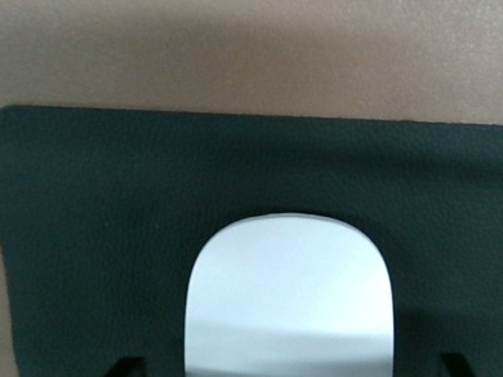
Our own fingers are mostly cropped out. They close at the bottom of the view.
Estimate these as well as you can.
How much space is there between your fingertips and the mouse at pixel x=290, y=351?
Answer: 0.022 m.
